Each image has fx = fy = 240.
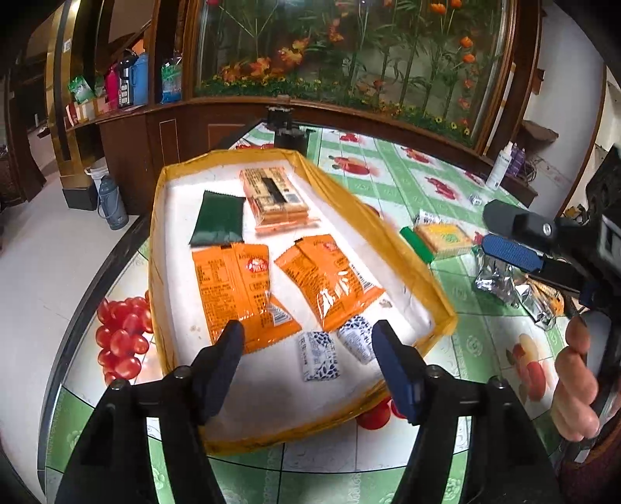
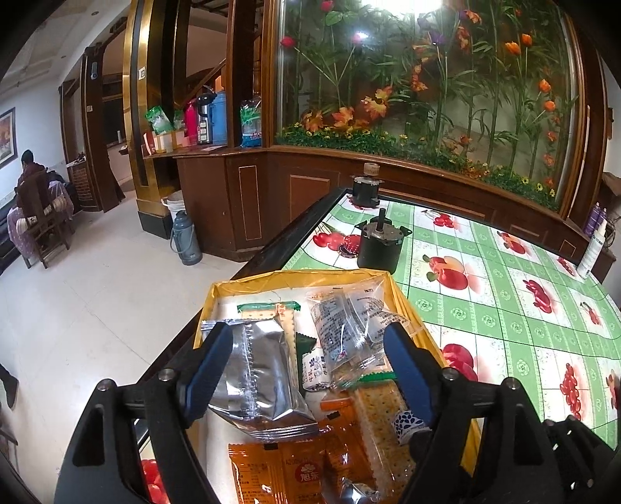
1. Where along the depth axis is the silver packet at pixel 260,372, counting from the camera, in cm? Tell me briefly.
Somewhere near 13.8 cm.
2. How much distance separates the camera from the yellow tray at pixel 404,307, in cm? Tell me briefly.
21.2 cm.
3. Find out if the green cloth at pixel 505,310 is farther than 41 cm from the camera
No.
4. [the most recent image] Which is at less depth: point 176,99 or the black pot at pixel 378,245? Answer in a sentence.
That would be the black pot at pixel 378,245.
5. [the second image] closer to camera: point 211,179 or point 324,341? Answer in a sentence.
Point 324,341 is in front.
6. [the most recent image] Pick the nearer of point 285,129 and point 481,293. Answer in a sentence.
Point 481,293 is in front.
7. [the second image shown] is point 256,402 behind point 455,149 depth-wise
No.
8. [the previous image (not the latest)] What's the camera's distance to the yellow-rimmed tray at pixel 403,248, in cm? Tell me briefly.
Depth: 18.8 cm.
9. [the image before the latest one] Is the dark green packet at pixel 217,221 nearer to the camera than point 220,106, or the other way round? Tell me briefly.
Closer: the dark green packet at pixel 217,221
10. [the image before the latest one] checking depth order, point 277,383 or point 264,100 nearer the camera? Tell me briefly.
Point 277,383, by the look of it.
